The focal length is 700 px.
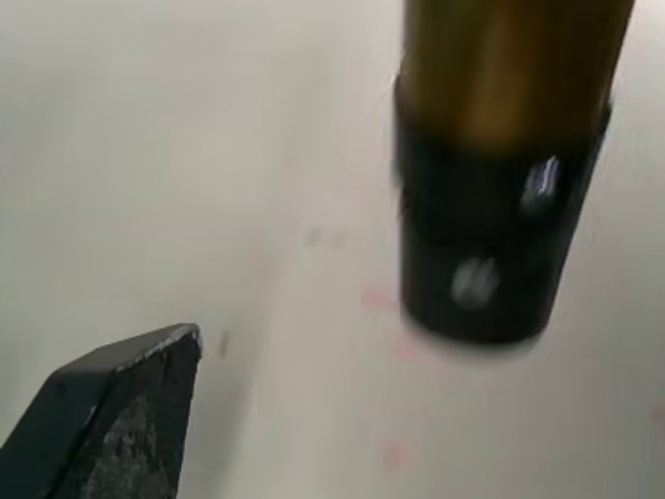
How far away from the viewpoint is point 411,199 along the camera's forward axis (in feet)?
0.326

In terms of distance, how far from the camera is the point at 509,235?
0.095 m

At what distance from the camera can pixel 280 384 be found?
0.191 m

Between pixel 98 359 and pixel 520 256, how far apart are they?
0.057m

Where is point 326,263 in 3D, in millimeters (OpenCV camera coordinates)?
(-2, 5, 222)

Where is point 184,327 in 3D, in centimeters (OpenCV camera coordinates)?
(-2.1, 1.1, 10.0)

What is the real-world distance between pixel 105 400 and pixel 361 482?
0.116m

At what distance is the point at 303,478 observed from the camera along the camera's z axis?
0.174 metres

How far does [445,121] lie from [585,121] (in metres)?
0.018

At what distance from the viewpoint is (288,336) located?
0.202 meters

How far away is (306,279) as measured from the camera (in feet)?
0.711

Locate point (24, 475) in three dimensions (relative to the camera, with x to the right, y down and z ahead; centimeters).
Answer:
(-2.7, 2.0, 6.2)

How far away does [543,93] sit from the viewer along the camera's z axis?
81 mm

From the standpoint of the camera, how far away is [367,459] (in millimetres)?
178

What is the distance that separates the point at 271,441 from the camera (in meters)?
0.180
